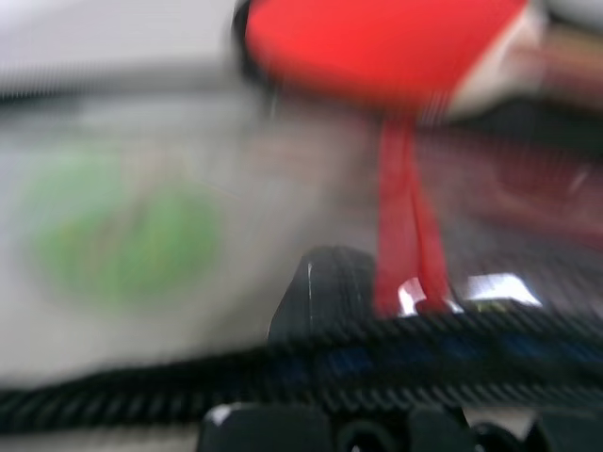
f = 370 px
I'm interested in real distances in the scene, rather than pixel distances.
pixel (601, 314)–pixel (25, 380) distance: 7.0 inches
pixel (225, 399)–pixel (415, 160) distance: 4.0 inches
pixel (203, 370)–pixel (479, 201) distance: 3.9 inches
